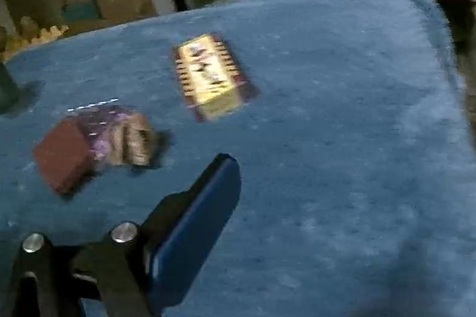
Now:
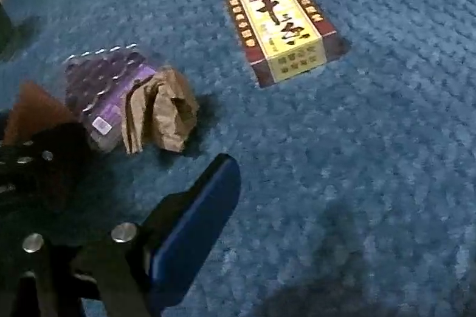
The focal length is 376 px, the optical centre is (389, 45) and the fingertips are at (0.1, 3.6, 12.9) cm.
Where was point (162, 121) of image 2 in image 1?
[133, 145]
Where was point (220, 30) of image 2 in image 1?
[174, 86]
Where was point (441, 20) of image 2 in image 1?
[323, 66]
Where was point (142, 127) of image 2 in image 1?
[121, 152]
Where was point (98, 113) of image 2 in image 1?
[92, 147]
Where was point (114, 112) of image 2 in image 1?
[103, 145]
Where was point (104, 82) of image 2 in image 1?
[95, 126]
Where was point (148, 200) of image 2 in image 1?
[125, 206]
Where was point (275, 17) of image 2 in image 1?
[206, 74]
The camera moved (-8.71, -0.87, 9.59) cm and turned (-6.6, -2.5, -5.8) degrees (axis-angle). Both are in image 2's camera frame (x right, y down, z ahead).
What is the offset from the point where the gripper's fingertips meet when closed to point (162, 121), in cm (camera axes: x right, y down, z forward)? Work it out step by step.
In image 1: (133, 145)
Lens distortion: too large to triangulate
Depth by eye ≈ 17.4 cm
Right of the camera ≈ -12.3 cm
Down from the camera ≈ 4.1 cm
Offset = (right, down, depth) - fingertips = (-12.3, 4.1, 17.4) - (0.1, 3.6, 12.9) = (-12.4, 0.5, 4.5) cm
Between the fingers? no
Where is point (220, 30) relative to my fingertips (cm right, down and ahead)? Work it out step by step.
In image 1: (174, 86)
Lens distortion: too large to triangulate
Depth by eye ≈ 27.4 cm
Right of the camera ≈ -13.3 cm
Down from the camera ≈ -1.2 cm
Offset = (right, down, depth) - fingertips = (-13.3, -1.2, 27.4) - (0.1, 3.6, 12.9) = (-13.4, -4.8, 14.5) cm
Between the fingers? no
